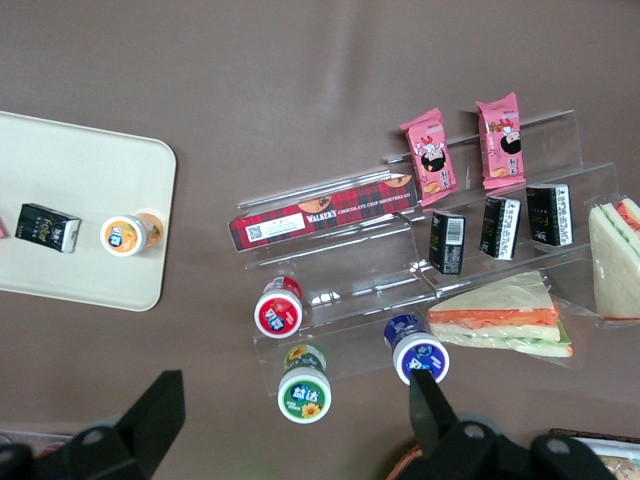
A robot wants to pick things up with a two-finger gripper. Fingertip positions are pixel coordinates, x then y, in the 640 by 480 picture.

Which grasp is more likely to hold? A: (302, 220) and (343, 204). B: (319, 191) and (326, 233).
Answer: B

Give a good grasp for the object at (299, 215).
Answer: [[317, 188], [328, 235]]

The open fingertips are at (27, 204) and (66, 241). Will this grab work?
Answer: No

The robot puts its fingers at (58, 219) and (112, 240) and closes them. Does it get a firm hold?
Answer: No

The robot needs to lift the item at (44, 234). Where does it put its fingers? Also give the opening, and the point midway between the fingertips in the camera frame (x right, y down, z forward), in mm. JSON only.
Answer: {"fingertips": [[39, 246], [61, 201]], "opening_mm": 79, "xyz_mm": [-412, -25, 573]}

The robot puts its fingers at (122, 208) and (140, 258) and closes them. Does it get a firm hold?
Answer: Yes

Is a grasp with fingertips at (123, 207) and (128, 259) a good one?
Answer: Yes

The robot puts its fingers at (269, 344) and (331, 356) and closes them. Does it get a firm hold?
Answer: No

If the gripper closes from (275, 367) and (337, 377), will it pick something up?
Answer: Yes

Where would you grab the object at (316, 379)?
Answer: [[270, 384], [338, 384]]

